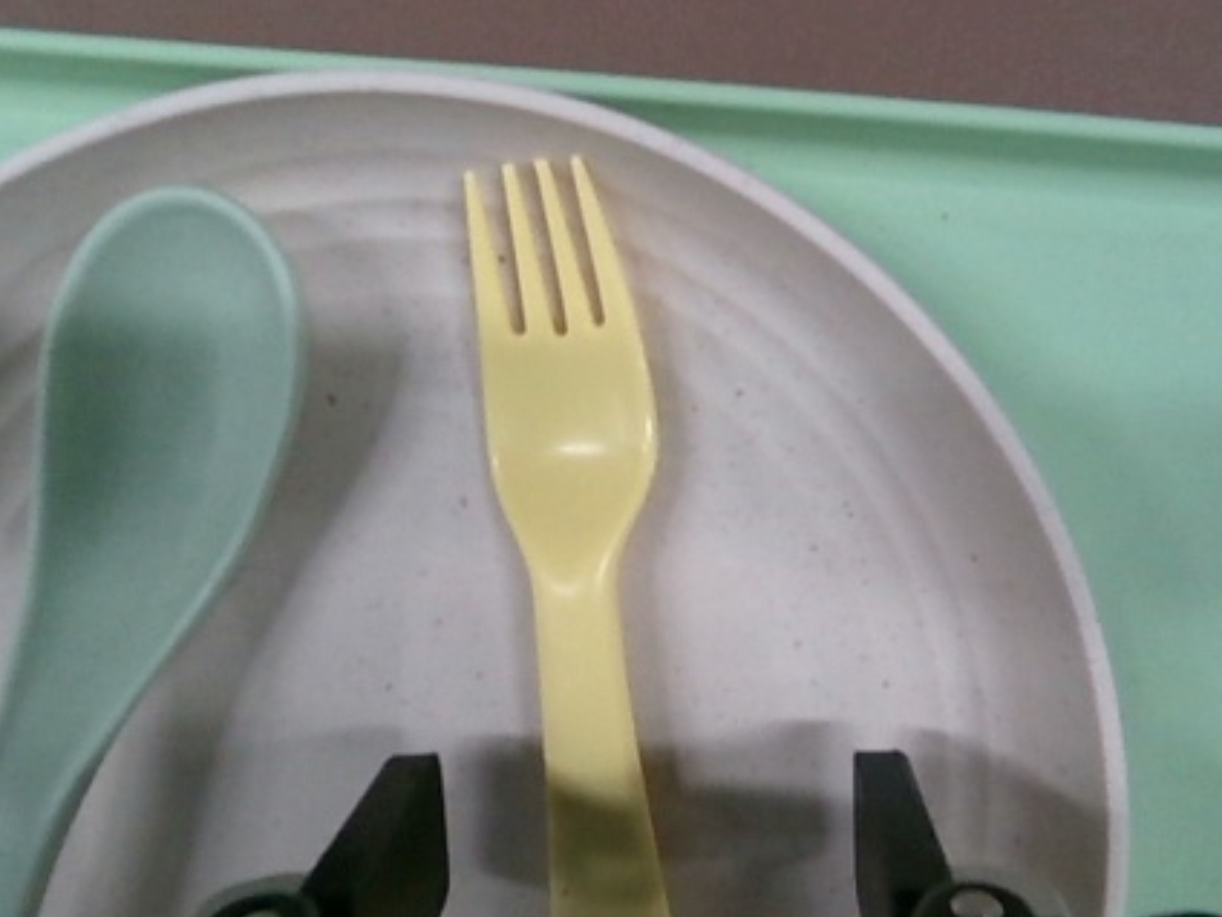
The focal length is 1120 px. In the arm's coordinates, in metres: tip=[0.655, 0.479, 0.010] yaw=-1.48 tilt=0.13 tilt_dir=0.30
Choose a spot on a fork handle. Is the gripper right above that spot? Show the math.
Fork handle: pixel (603, 857)
Spot straight below the gripper: (648, 802)
Offset right in the picture: about -0.005 m
Offset up in the picture: about -0.005 m
Picture right, in the arm's axes = (cos(yaw), sin(yaw)) = (cos(-1.48), sin(-1.48)) = (0.091, -0.996)
Picture up, in the arm's axes = (-sin(yaw), cos(yaw)) = (0.996, 0.091)
Move = offset right * picture right + offset up * picture up = -0.005 * (0.091, -0.996) + (-0.005) * (0.996, 0.091) = (-0.005, 0.005) m
Goal = tip + move = (0.655, 0.479) + (-0.005, 0.005) = (0.650, 0.484) m
Length of the move = sqrt((-0.005)^2 + 0.005^2) = 0.007 m
Lined up (within 0.02 m)? 0.007 < 0.02, so yes
